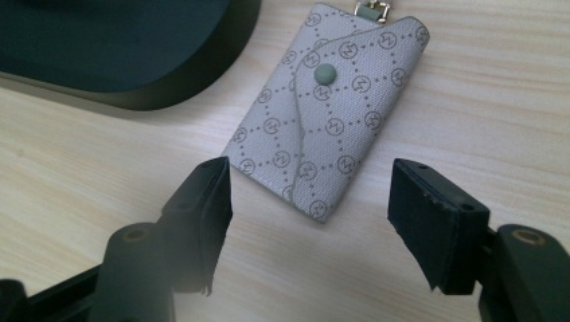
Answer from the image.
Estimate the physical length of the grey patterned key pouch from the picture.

roughly 9.9 cm

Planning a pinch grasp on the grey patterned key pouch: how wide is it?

roughly 6.2 cm

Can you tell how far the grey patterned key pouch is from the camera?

roughly 13.8 cm

